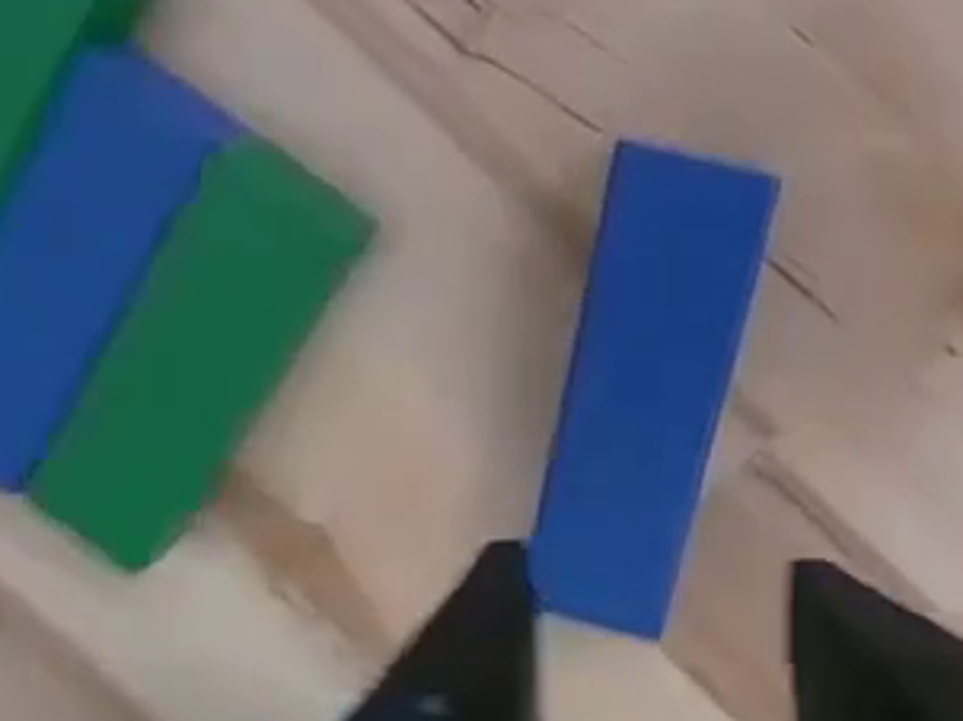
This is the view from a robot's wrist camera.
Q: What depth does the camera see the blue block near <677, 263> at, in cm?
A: 15
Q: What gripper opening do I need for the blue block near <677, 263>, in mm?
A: 23
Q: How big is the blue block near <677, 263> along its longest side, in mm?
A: 72
